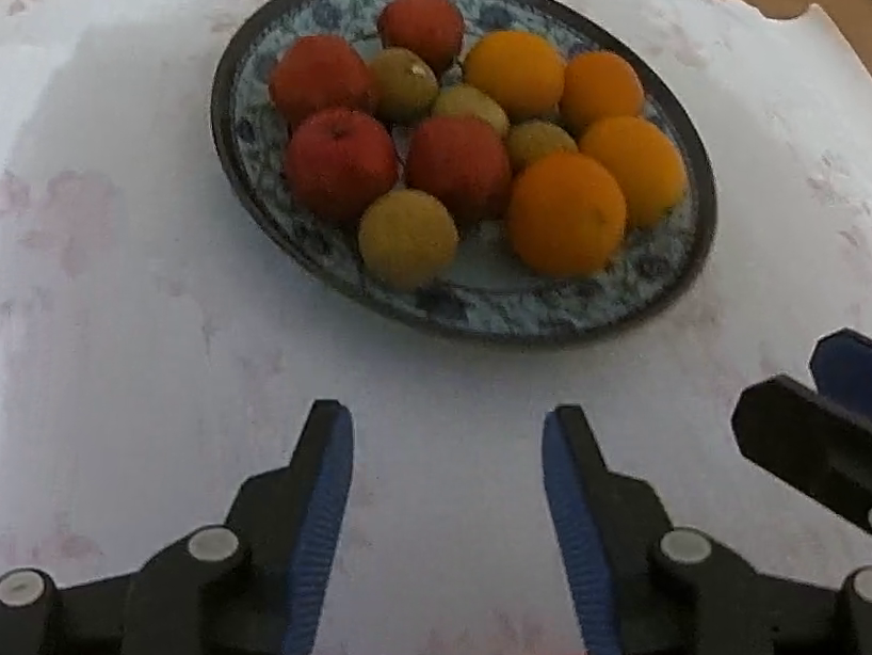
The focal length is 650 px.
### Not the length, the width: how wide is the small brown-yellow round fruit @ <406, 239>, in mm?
26 millimeters.

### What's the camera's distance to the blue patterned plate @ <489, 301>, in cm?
18.4 centimeters.

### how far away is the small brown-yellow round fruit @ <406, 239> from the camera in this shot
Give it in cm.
16.7 centimeters.

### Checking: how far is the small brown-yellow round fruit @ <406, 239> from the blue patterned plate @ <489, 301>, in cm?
3.3 centimeters.

